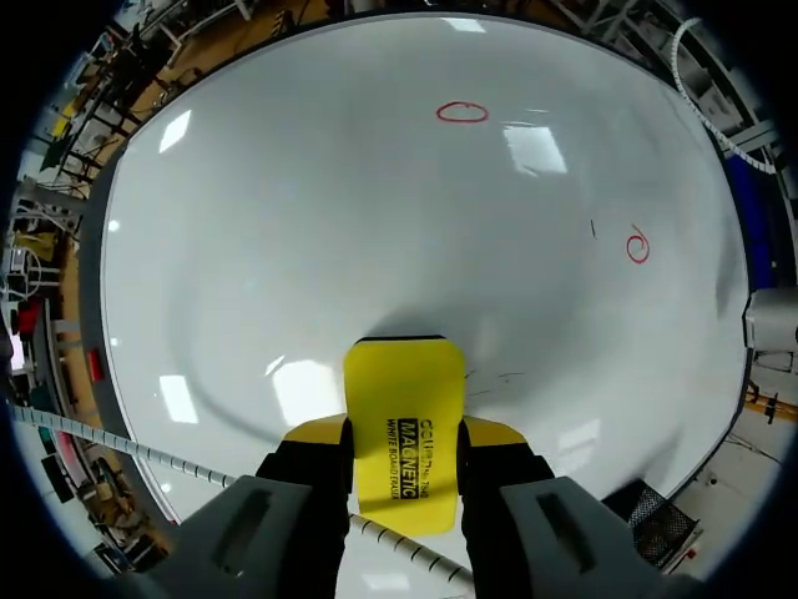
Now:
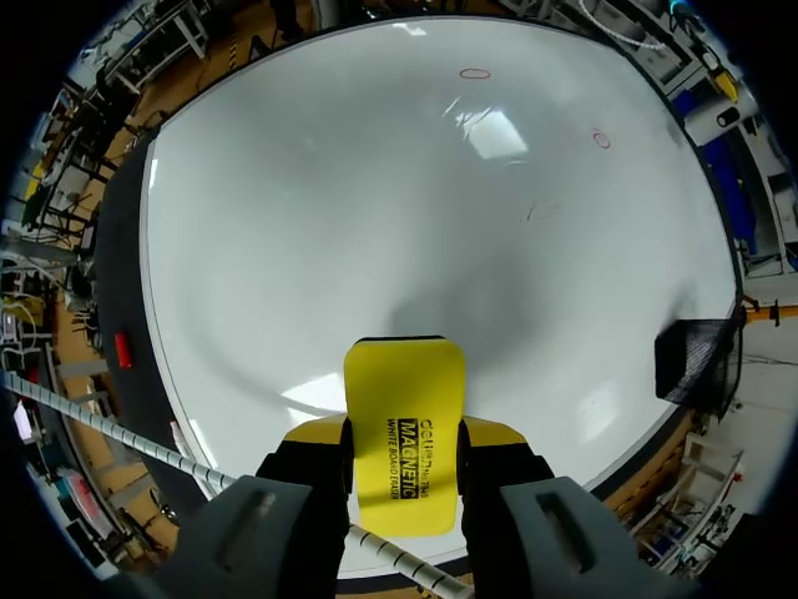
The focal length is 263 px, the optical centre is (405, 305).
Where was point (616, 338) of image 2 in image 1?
hidden
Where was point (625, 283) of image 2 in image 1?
[575, 463]
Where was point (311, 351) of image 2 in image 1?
[211, 450]
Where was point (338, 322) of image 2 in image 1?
[228, 440]
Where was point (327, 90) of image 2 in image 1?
[250, 136]
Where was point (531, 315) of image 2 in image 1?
hidden
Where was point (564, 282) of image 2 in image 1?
hidden
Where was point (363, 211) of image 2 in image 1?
[246, 343]
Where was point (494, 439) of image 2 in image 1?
on the gripper
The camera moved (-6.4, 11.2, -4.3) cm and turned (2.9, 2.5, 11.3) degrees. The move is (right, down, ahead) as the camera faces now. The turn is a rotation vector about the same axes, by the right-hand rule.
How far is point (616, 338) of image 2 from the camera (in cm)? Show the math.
Same point in image 1: hidden, so can't triangulate
Estimated depth ~ 17.3 cm
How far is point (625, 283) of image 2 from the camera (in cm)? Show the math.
Same point in image 1: (575, 463)
Lens distortion: too large to triangulate
Estimated depth ~ 17.5 cm
